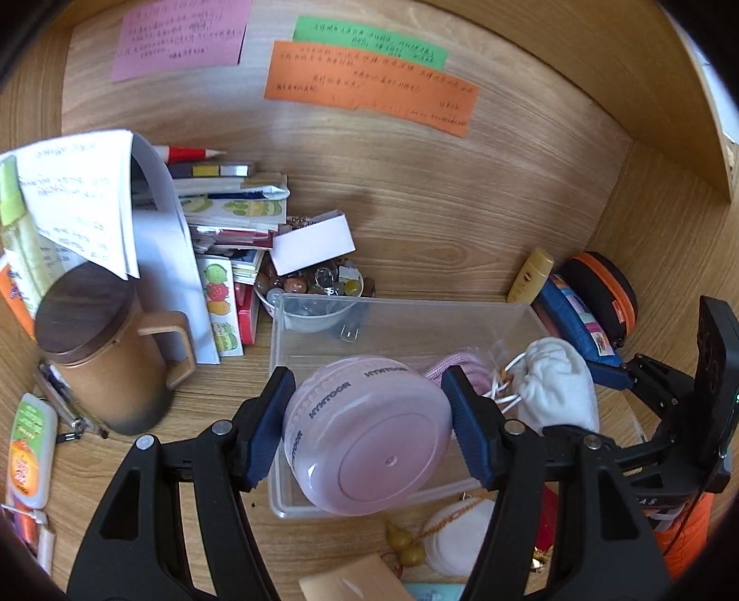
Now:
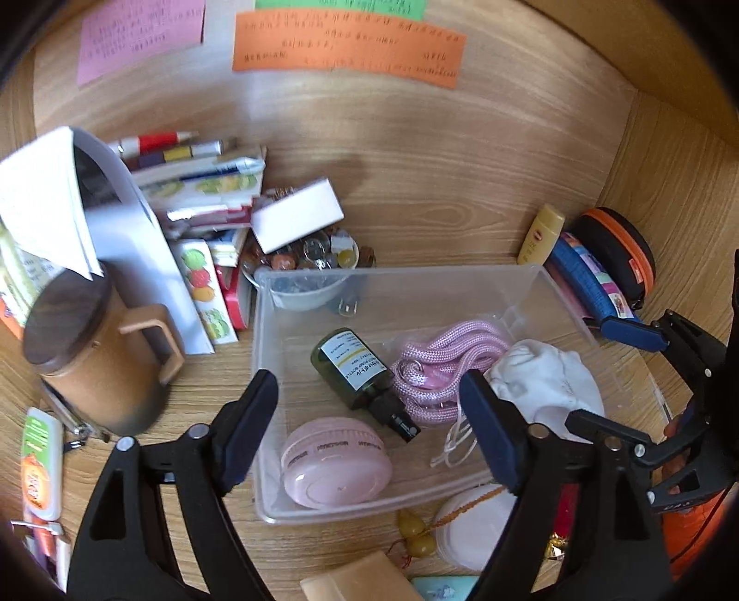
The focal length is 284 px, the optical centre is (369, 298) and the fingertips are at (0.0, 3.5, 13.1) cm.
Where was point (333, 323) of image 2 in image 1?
[335, 346]
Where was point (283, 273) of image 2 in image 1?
[295, 296]
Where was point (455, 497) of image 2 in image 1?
[442, 510]
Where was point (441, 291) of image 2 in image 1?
[436, 325]
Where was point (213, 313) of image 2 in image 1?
[225, 326]
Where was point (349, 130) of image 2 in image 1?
[365, 168]
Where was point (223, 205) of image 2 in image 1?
[251, 227]
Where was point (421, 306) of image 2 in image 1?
[417, 337]
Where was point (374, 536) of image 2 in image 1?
[367, 544]
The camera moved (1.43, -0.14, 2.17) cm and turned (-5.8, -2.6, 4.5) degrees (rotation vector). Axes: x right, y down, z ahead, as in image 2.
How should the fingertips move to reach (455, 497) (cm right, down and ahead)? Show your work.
Same point in image 1: (442, 510)
Lens distortion: too large to triangulate
Depth by eye: about 15.6 cm
Right of the camera: about 6.0 cm
Down from the camera: about 13.9 cm
Offset = (right, down, depth) - fingertips = (6.0, 13.9, 15.6) - (0.0, 3.5, 13.1) = (6.0, 10.4, 2.5) cm
Between the fingers? no
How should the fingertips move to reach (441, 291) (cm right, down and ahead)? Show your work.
Same point in image 1: (436, 325)
Lens distortion: small
Corrected for the turn = (436, 325) rotated by (5.8, 2.6, -4.5) degrees = (450, 290)
Shift in x = 450 - 441 = 9 px, too small to triangulate
Depth by eye: about 24.2 cm
Right of the camera: about 6.3 cm
Down from the camera: about -0.7 cm
Offset = (right, down, depth) - fingertips = (6.3, -0.7, 24.2) - (0.0, 3.5, 13.1) = (6.3, -4.2, 11.1) cm
Between the fingers? no
